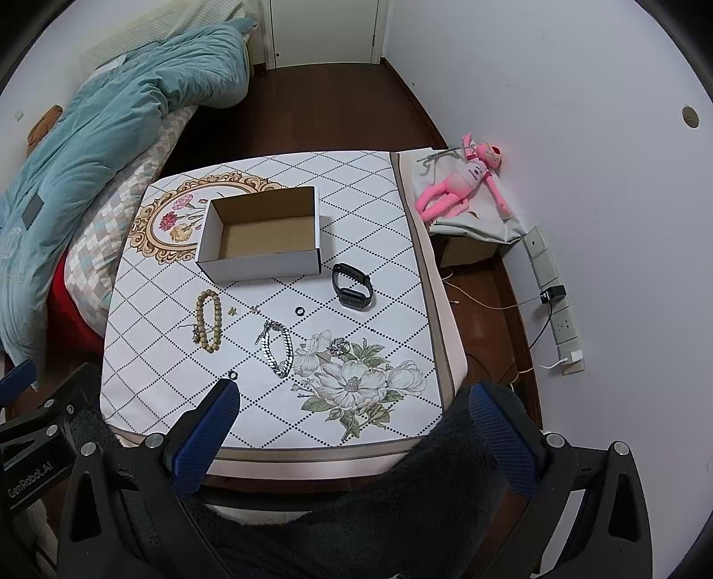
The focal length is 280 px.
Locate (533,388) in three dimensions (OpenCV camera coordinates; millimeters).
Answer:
(579, 280, 719)

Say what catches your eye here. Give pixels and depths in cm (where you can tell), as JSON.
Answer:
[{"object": "blue duvet", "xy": [89, 133]}, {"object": "pink plush toy", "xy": [463, 177], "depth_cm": 77.6}, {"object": "patterned table", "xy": [392, 284], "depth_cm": 41.2}, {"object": "black smartwatch", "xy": [352, 284], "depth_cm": 41.0}, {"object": "silver chain bracelet", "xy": [279, 347]}, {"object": "wooden bead bracelet", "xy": [209, 320]}]

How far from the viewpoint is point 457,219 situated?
28.40 inches

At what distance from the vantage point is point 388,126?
1239 mm

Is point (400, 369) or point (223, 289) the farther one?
point (223, 289)

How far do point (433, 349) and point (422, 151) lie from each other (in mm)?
761

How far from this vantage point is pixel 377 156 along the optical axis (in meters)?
0.521

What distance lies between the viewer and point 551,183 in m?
0.551

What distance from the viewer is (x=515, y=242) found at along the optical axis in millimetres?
774

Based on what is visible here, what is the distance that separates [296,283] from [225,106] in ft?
3.720

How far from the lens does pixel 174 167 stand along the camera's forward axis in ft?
3.512

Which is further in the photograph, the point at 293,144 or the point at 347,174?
the point at 293,144

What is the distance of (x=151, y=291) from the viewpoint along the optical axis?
38.5 centimetres

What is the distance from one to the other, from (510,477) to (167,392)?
428mm

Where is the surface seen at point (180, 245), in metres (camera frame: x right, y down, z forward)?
(-0.311, -0.102, 0.420)

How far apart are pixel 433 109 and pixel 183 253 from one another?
4.381 feet

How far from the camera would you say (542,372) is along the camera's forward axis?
2.258 feet

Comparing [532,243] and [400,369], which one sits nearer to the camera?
[400,369]
